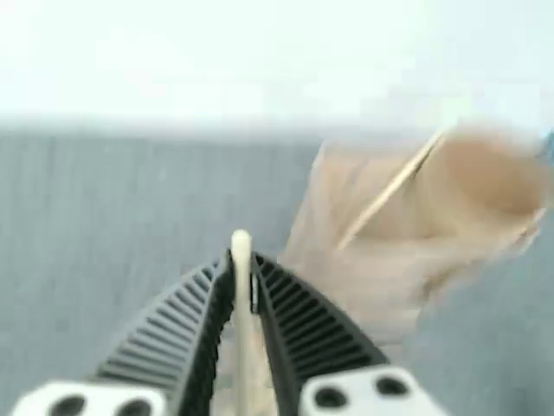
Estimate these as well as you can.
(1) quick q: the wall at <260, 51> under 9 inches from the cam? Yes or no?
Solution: no
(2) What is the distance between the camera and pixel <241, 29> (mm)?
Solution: 392
